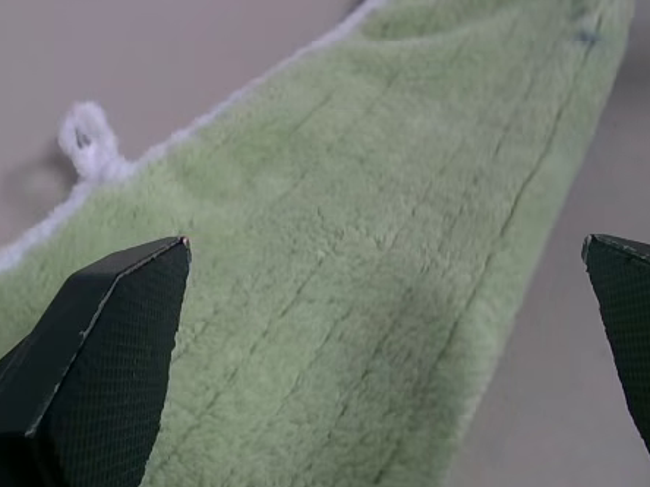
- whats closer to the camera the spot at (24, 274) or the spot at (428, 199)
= spot at (24, 274)
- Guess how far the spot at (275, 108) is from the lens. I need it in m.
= 0.179
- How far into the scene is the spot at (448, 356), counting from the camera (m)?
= 0.128
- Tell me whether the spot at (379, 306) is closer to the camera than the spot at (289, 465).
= No
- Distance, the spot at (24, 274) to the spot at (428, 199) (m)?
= 0.100
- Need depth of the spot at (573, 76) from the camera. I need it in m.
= 0.205
